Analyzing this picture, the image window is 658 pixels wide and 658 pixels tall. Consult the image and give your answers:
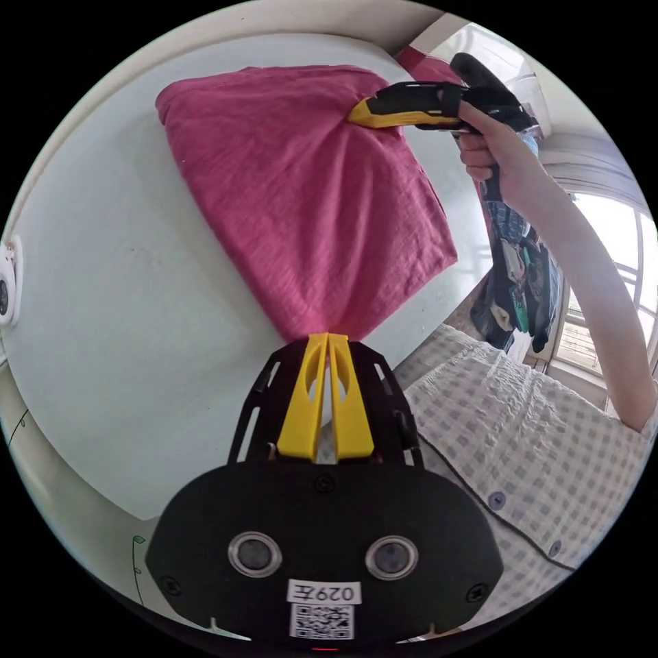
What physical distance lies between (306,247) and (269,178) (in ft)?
0.22

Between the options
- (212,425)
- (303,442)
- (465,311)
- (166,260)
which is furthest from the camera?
(465,311)

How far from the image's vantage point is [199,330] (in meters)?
0.14

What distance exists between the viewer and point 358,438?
6.5cm

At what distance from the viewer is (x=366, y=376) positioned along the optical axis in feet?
0.30

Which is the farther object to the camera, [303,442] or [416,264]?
[416,264]

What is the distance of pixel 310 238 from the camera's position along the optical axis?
0.15 meters

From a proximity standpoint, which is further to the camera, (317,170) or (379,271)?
(379,271)

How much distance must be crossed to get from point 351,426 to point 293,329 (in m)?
0.11

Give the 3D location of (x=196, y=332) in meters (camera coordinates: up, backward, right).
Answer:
(0.003, -0.136, -0.111)

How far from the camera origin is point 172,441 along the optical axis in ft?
0.46

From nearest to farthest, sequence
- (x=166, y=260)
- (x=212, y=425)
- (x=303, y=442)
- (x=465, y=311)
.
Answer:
(x=303, y=442) → (x=166, y=260) → (x=212, y=425) → (x=465, y=311)

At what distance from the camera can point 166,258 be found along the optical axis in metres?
0.11

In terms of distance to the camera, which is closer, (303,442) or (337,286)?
(303,442)

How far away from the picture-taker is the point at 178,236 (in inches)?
4.32

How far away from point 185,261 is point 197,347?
7.0 cm

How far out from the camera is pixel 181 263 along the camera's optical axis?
117mm

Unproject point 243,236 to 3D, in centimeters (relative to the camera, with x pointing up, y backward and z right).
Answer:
(7.4, -12.5, -6.6)

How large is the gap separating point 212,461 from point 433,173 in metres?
0.48

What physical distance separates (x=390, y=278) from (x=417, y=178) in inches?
5.30

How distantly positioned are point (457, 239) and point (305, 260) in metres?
0.26

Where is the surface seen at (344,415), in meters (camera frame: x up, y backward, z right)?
(-0.032, -0.073, 0.005)

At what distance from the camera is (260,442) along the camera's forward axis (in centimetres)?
6.2
